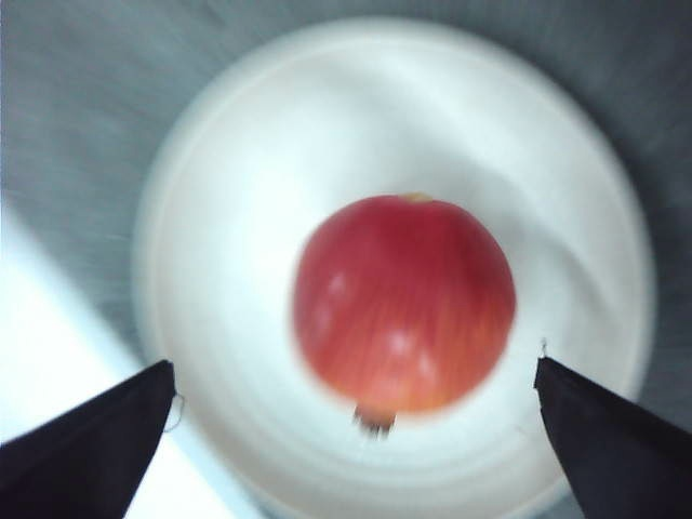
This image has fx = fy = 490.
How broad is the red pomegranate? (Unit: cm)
7
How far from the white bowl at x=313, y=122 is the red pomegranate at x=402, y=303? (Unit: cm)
9
